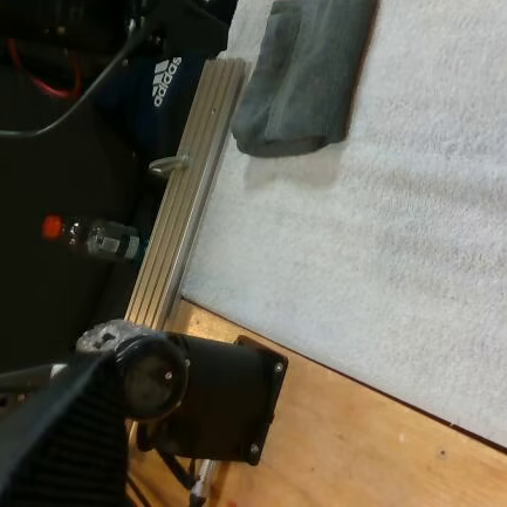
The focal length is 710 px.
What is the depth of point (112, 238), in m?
1.312
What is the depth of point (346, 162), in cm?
59.5
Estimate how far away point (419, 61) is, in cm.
55.5
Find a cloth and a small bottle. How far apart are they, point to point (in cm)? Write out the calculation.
Cloth: at (293, 111), depth ≈ 63.2 cm
Small bottle: at (98, 238), depth ≈ 131.3 cm
Offset in the image plane ≈ 36.6 cm
Depth offset = 131.3 - 63.2 = 68.1 cm
Straight-line distance = sqrt(offset in the image plane^2 + depth offset^2) = sqrt(36.6^2 + 68.1^2) = 77.3 cm
